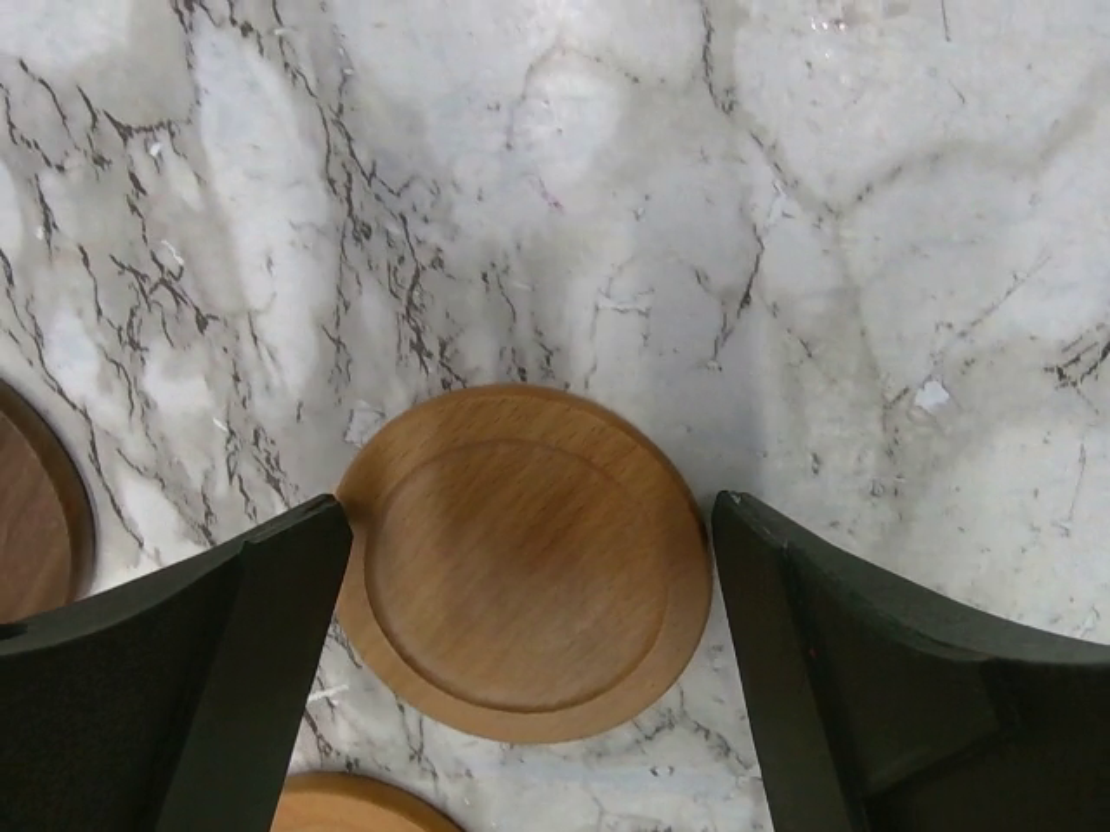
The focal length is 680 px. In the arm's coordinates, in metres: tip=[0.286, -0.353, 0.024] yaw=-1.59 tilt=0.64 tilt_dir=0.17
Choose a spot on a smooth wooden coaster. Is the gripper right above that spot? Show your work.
Smooth wooden coaster: pixel (526, 593)
Going straight down, the gripper lands at: (529, 507)
Offset right in the picture ~ -0.002 m
Offset up in the picture ~ -0.021 m
Picture right, in the arm's axes = (cos(yaw), sin(yaw)) = (cos(-1.59), sin(-1.59)) = (-0.019, -1.000)
Picture up, in the arm's axes = (-sin(yaw), cos(yaw)) = (1.000, -0.019)
Move = offset right * picture right + offset up * picture up = -0.002 * (-0.019, -1.000) + (-0.021) * (1.000, -0.019) = (-0.021, 0.002) m
New position = tip + move = (0.286, -0.353) + (-0.021, 0.002) = (0.265, -0.351) m
Length of the move = sqrt((-0.021)**2 + 0.002**2) = 0.021 m
Lined up (within 0.02 m)? 0.021 >= 0.02, so no
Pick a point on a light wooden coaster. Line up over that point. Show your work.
Light wooden coaster: pixel (318, 801)
Going straight down, the gripper lands at: (529, 507)
Offset right in the picture ~ -0.059 m
Offset up in the picture ~ -0.088 m
Picture right, in the arm's axes = (cos(yaw), sin(yaw)) = (cos(-1.59), sin(-1.59)) = (-0.019, -1.000)
Picture up, in the arm's axes = (-sin(yaw), cos(yaw)) = (1.000, -0.019)
Move = offset right * picture right + offset up * picture up = -0.059 * (-0.019, -1.000) + (-0.088) * (1.000, -0.019) = (-0.087, 0.061) m
New position = tip + move = (0.286, -0.353) + (-0.087, 0.061) = (0.199, -0.292) m
Length of the move = sqrt((-0.087)**2 + 0.061**2) = 0.106 m
Lined up before moving (within 0.02 m)? 0.106 >= 0.02, so no
